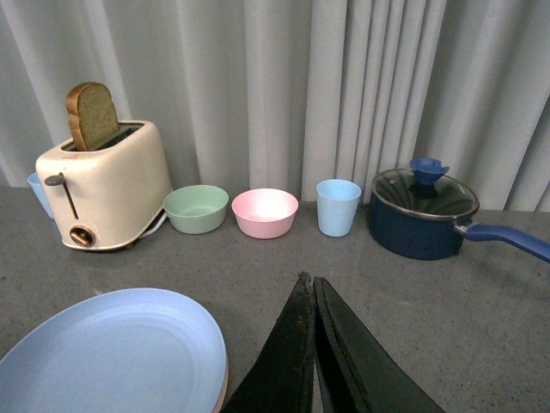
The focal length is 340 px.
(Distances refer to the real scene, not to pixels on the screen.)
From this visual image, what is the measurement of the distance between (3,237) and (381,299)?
63.5 centimetres

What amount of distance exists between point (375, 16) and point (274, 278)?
416mm

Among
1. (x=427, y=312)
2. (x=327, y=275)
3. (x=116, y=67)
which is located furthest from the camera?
(x=116, y=67)

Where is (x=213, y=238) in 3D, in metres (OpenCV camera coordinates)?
(-0.106, 0.048, 0.587)

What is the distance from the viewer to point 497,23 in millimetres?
503

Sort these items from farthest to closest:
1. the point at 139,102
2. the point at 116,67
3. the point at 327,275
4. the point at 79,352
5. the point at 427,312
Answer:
the point at 139,102
the point at 116,67
the point at 327,275
the point at 427,312
the point at 79,352

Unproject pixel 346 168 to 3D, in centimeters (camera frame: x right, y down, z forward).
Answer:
(13.6, -8.1, 65.2)

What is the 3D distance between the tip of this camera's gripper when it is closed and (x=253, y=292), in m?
0.391

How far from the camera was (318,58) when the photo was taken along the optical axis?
1.810 feet

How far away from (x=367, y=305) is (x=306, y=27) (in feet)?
1.467

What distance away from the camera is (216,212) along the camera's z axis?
585 millimetres

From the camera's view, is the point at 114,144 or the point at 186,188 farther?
the point at 186,188

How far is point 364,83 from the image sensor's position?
56.4 centimetres

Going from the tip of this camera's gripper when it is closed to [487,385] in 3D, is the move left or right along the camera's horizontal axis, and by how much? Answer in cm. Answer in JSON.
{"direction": "right", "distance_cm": 21.8}

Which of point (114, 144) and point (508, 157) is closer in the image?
point (114, 144)

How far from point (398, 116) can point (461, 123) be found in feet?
0.363

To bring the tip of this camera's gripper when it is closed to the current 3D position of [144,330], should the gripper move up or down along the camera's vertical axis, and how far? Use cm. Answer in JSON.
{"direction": "down", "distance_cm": 12.0}

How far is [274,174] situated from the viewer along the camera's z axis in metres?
0.675

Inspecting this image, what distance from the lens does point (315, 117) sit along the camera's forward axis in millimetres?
607

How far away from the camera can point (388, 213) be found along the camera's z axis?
0.537 m

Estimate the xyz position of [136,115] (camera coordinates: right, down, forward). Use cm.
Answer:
(-26.4, -18.0, 64.6)

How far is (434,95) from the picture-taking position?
1.943ft

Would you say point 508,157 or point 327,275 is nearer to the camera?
point 327,275

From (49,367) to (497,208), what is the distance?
76.9cm

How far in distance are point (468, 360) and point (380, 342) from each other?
9.8 cm

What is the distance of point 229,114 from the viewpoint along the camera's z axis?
2.134ft

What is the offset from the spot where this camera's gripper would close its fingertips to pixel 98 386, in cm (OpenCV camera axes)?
(-18.8, 15.7, 24.5)
